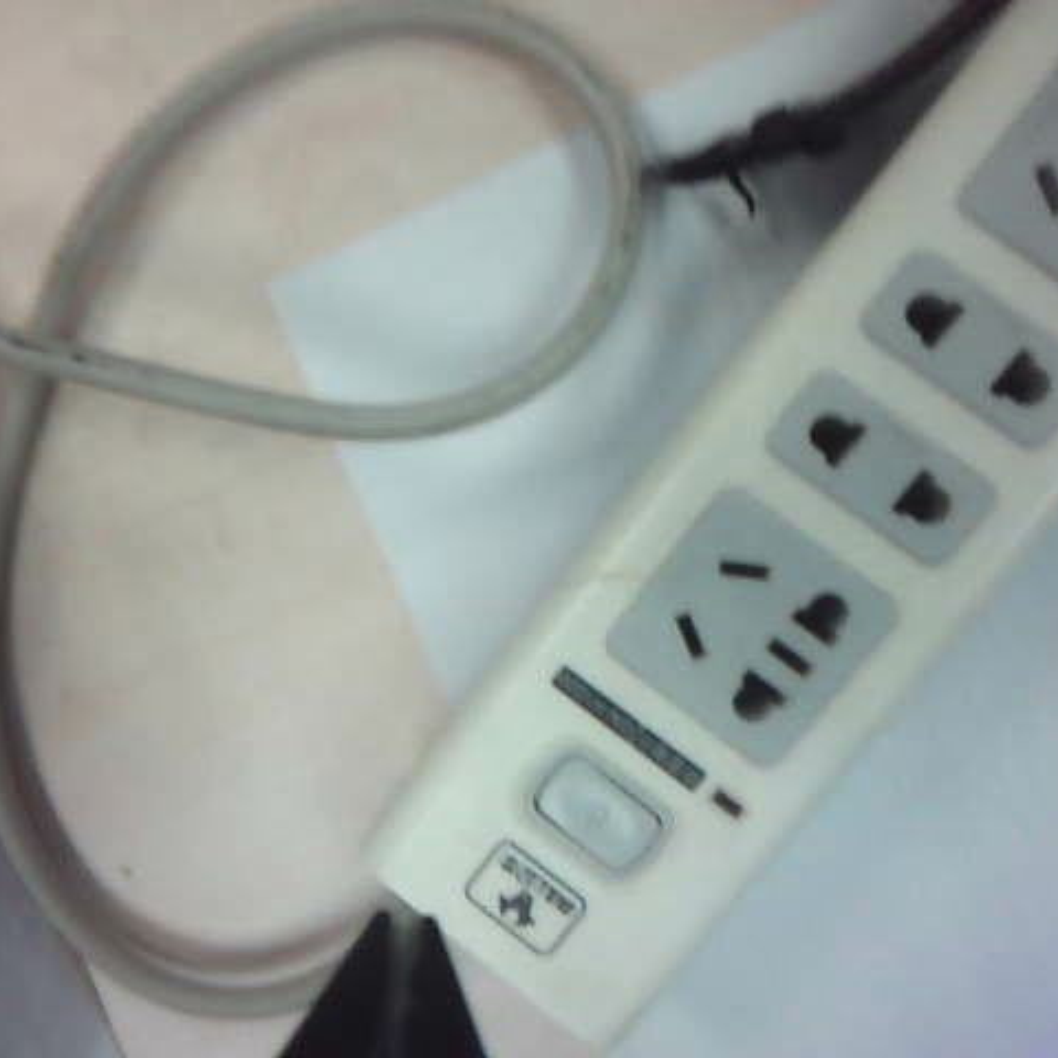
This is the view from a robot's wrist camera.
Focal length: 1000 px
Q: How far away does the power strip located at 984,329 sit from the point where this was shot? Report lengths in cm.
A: 15.5cm
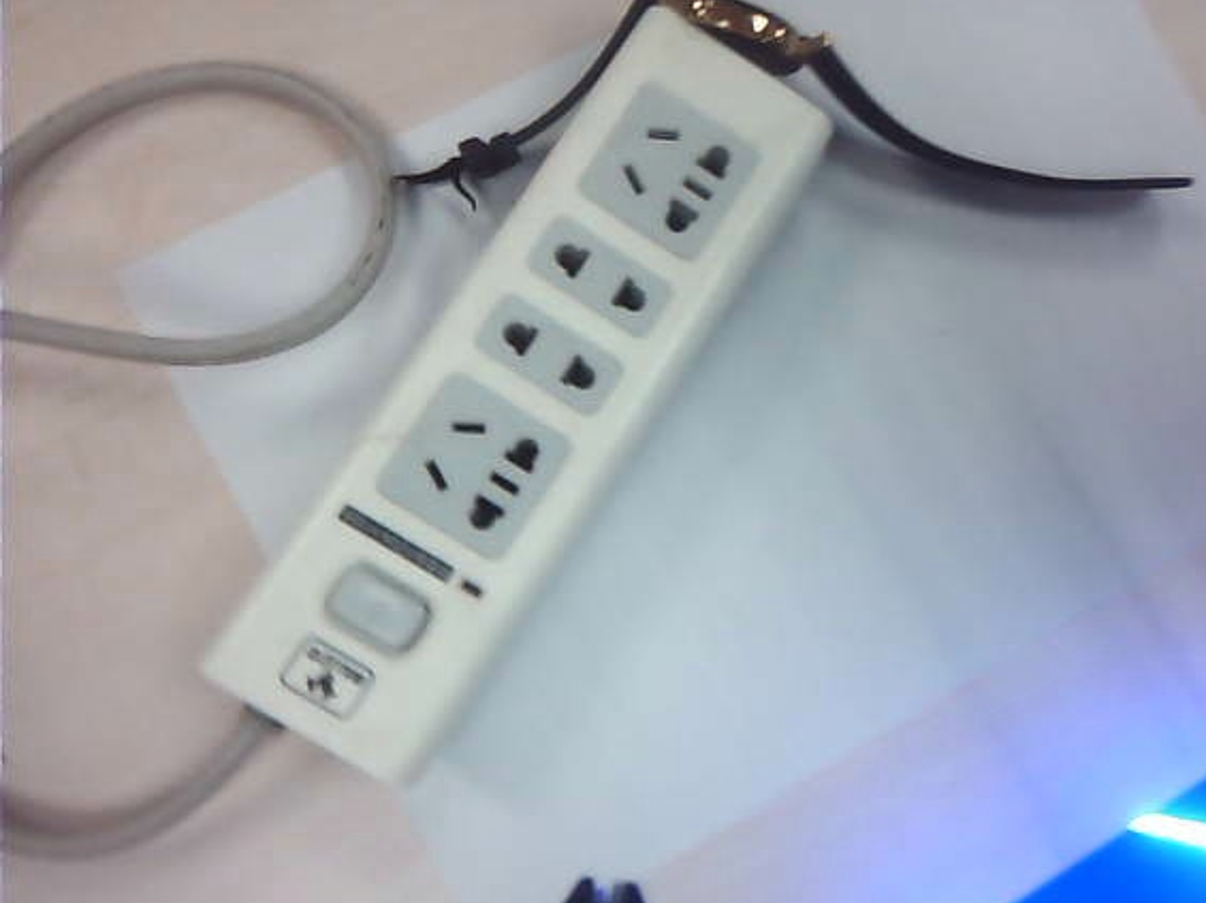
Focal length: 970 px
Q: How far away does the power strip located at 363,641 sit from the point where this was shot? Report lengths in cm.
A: 22.4cm
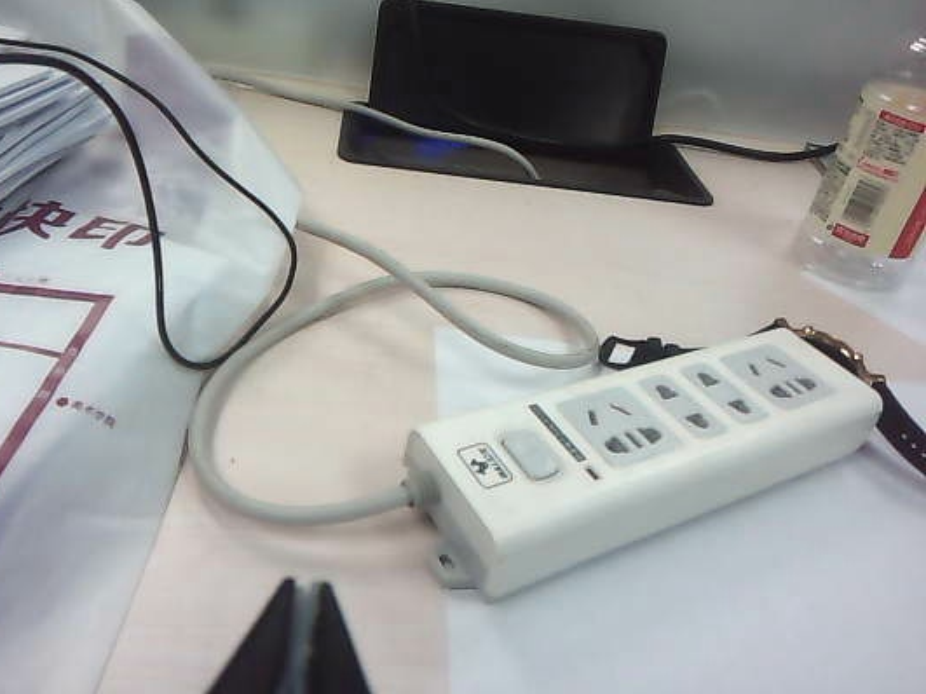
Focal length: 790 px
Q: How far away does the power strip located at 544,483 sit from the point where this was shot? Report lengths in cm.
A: 26.2cm
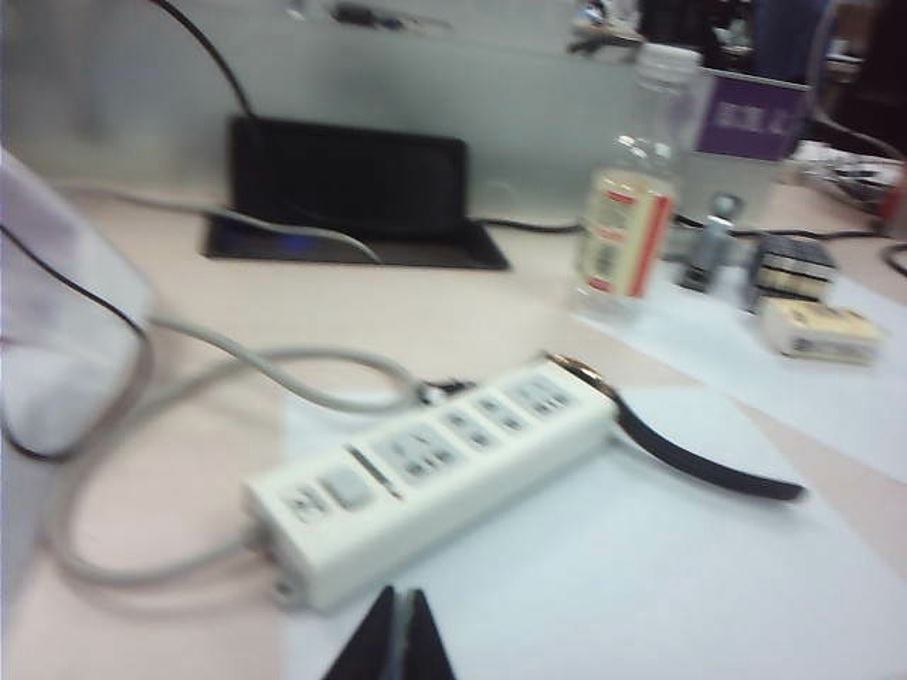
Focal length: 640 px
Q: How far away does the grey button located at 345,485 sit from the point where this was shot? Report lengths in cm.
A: 27.4cm
